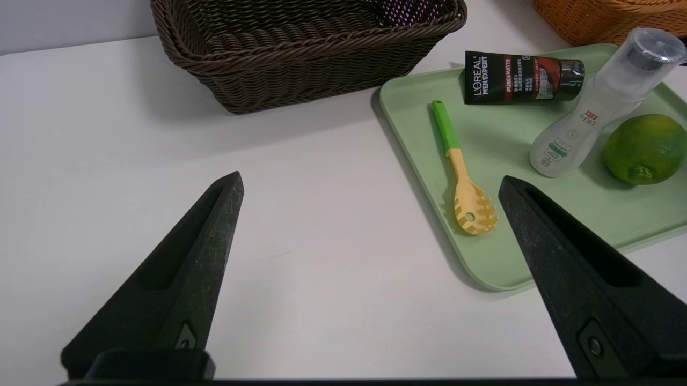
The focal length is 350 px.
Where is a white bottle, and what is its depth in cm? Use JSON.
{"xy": [652, 51], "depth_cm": 24.4}
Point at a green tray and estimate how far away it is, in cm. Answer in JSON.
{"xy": [633, 216], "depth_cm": 34.9}
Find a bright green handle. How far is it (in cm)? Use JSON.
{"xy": [452, 143], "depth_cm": 36.5}
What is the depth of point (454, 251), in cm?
31.9
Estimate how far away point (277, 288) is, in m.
0.290
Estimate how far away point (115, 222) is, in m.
0.311
